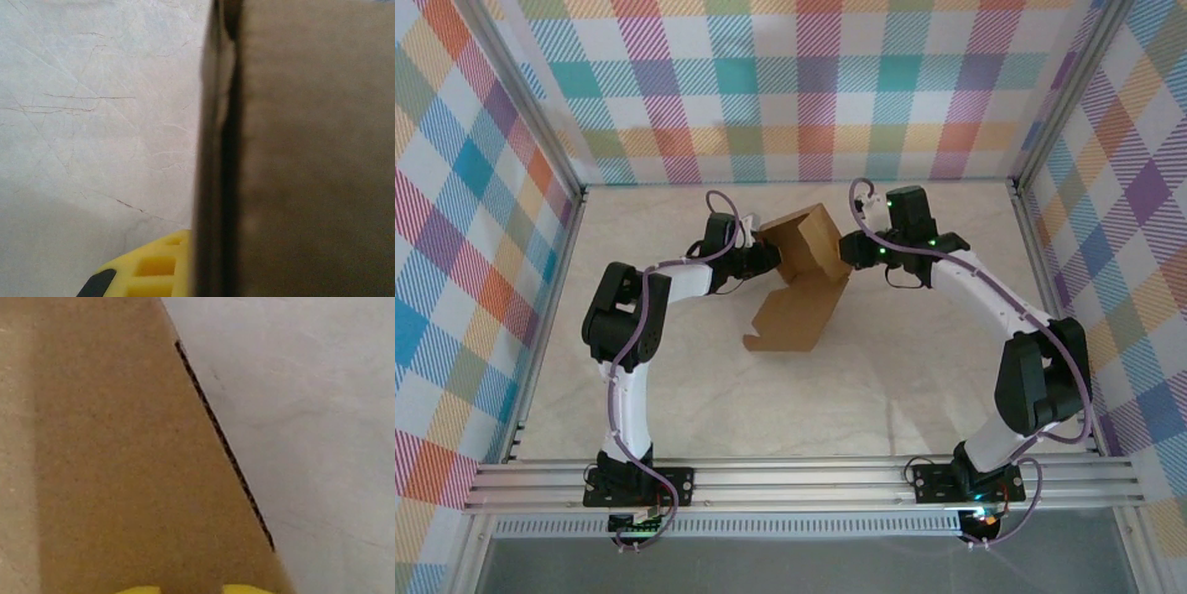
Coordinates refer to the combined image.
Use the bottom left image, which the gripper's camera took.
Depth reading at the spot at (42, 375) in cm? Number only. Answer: 8.7
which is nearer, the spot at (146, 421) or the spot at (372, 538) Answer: spot at (146, 421)
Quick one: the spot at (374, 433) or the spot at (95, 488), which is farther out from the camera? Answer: spot at (374, 433)
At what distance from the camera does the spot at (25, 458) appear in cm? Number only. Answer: 9.0
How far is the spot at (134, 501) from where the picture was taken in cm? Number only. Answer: 9.4
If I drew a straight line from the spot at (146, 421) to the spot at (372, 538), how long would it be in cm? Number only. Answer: 20.4
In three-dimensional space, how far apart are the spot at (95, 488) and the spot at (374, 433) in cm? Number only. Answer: 21.8
